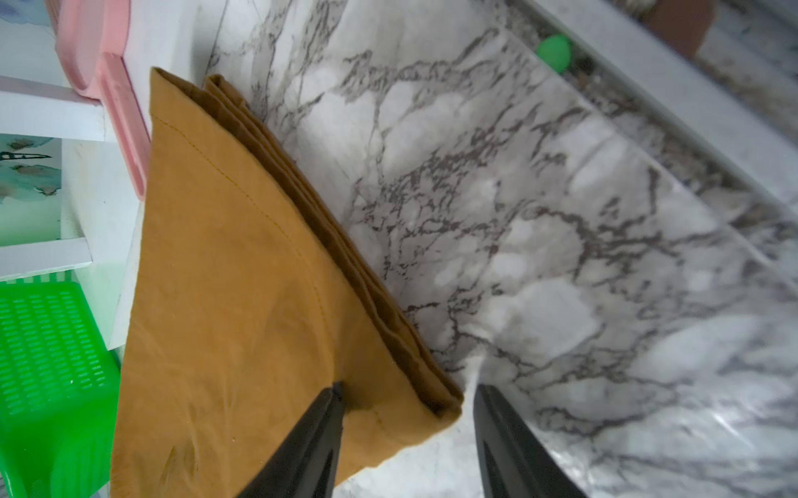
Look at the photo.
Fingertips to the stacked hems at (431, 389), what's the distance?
0.4 inches.
